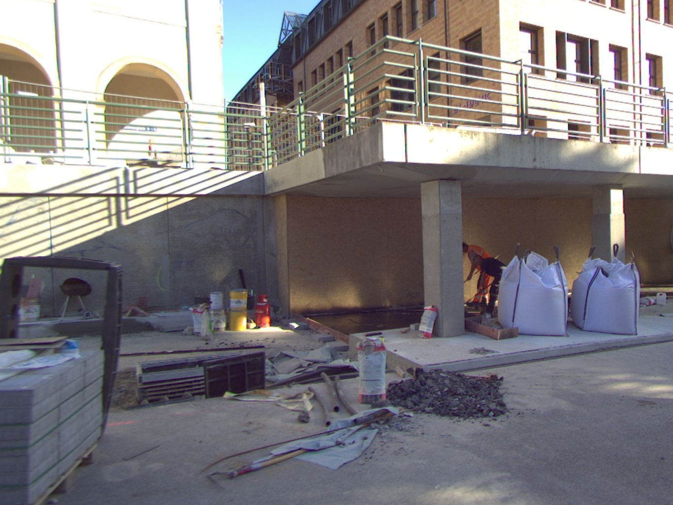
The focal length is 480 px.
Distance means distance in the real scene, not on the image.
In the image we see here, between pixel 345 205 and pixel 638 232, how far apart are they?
11068mm

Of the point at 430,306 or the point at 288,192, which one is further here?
the point at 288,192

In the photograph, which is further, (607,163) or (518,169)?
(607,163)

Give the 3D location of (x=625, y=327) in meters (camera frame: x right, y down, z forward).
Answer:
(4.81, 1.19, 7.74)

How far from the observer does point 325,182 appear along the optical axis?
9.21 m

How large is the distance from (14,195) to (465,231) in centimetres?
978

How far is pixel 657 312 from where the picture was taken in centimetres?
926

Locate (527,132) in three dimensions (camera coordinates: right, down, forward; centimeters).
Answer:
(302, -182, 745)

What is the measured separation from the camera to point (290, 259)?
10.6 metres

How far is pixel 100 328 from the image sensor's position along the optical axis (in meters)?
8.94

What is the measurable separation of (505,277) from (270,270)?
212 inches

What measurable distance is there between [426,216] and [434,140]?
3.94ft

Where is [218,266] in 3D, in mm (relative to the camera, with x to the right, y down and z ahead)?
(-2509, 278, 10567)

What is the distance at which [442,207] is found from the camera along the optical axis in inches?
284

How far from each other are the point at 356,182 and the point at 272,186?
1952mm

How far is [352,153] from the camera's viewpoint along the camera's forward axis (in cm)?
692

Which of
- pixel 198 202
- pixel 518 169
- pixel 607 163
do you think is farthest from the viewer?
pixel 198 202

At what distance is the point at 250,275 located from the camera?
10.9 m

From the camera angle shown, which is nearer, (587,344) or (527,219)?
(587,344)

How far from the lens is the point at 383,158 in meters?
6.49

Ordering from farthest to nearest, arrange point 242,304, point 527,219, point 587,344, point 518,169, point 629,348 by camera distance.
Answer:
point 527,219 → point 242,304 → point 518,169 → point 587,344 → point 629,348

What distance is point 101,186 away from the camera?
9.50 metres

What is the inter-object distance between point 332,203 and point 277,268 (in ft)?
6.10
